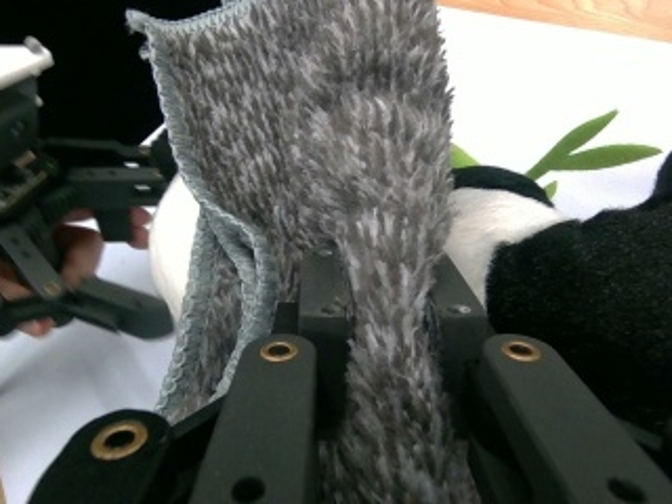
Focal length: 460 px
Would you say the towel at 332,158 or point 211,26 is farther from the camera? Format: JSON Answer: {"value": "point 211,26"}
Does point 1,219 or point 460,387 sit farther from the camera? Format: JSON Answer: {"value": "point 1,219"}
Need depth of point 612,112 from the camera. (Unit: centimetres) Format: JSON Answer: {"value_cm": 27.6}
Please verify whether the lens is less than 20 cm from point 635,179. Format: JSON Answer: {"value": false}
